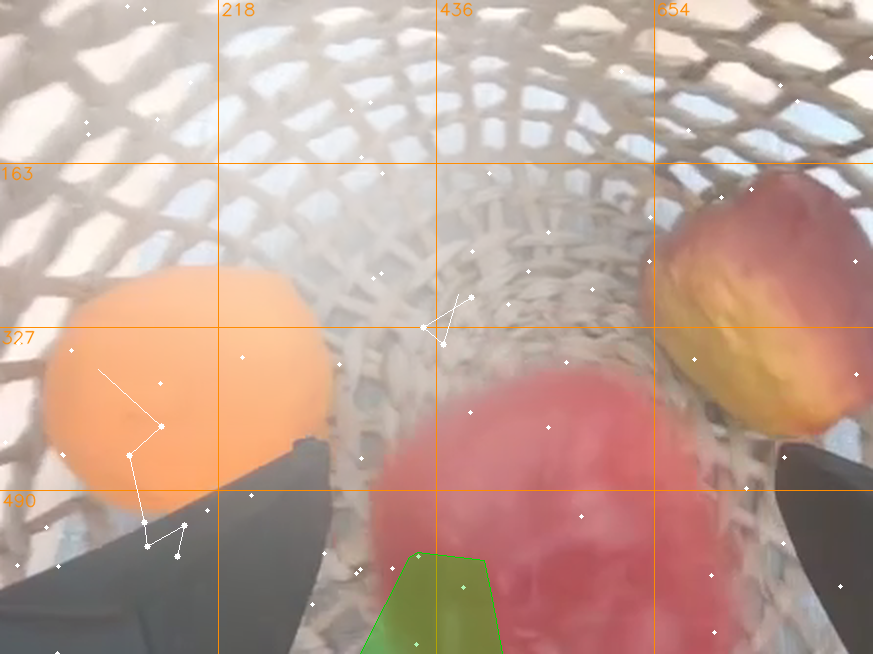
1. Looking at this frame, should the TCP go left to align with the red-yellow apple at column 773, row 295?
No.
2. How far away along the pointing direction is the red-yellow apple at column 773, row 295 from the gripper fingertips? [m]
About 0.090 meters.
